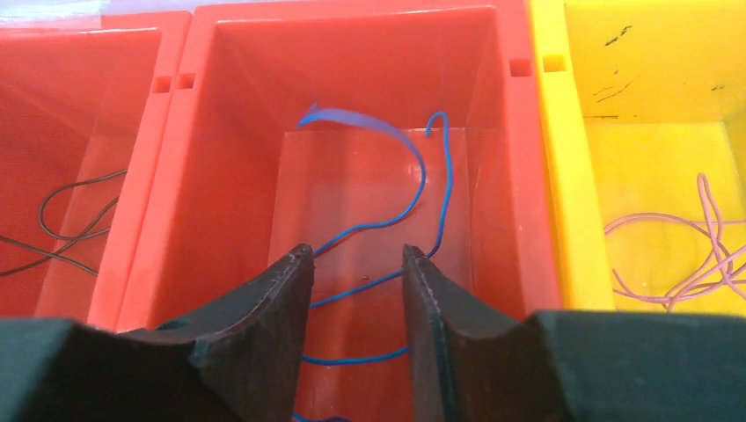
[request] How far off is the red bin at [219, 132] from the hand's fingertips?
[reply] 0.070 meters.
